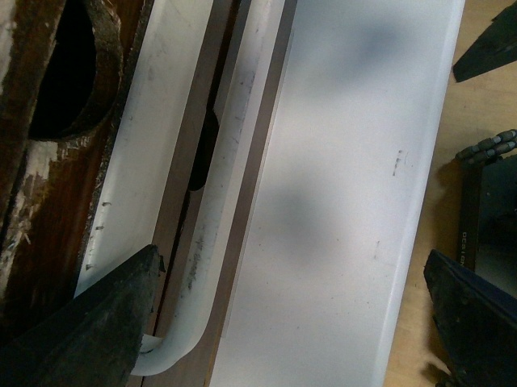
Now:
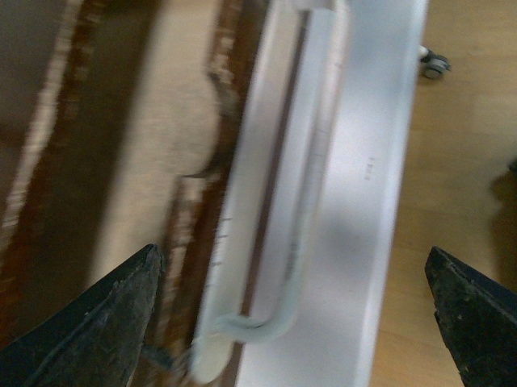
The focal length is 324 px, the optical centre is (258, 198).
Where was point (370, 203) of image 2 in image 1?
[396, 204]
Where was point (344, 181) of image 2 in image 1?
[365, 176]
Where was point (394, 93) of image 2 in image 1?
[431, 76]
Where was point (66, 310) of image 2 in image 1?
on the gripper
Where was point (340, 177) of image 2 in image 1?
[361, 171]
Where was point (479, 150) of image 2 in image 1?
hidden
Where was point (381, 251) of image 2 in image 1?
[406, 261]
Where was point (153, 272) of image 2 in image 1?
on the gripper
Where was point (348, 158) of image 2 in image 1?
[372, 148]
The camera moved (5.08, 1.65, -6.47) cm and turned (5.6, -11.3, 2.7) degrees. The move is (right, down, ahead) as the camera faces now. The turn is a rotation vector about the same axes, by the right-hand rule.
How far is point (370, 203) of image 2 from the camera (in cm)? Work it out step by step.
Same point in image 1: (396, 204)
Lens distortion: small
With the camera's turn undone = (396, 204) rotated by (-5.6, 11.3, -2.7) degrees = (482, 230)
Disparity in x = 482 − 370 = 112 px
Pixels from centre = 482 − 258 = 224 px
Depth = (focal length × move right − pixels from centre × move ahead) ÷ disparity = (324 × 5.08 − 224 × (-6.47)) ÷ 112 = (1645.92 − (-1449.28)) ÷ 112 = 3095.2 ÷ 112 = 27.6 cm
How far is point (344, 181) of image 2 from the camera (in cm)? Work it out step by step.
Same point in image 1: (365, 176)
Lens distortion: small
With the camera's turn undone = (365, 176) rotated by (-5.6, 11.3, -2.7) degrees = (441, 200)
Disparity in x = 441 − 344 = 97 px
Pixels from centre = 441 − 258 = 183 px
Depth = (focal length × move right − pixels from centre × move ahead) ÷ disparity = (324 × 5.08 − 183 × (-6.47)) ÷ 97 = (1645.92 − (-1184.01)) ÷ 97 = 2829.93 ÷ 97 = 29.2 cm
